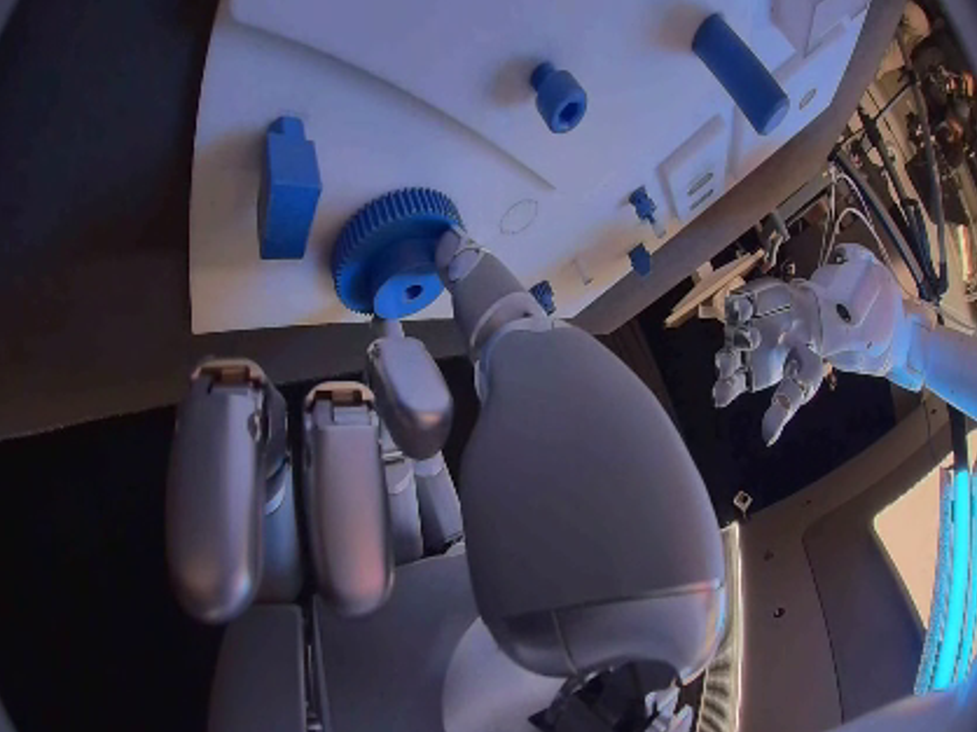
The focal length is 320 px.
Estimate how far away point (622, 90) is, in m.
0.09
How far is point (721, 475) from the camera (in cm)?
213.5
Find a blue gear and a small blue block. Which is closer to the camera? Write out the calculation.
Blue gear: at (386, 253), depth ≈ 12.0 cm
Small blue block: at (293, 183), depth ≈ 6.0 cm
Depths: 6.0 < 12.0
Answer: small blue block
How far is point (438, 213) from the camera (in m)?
0.12
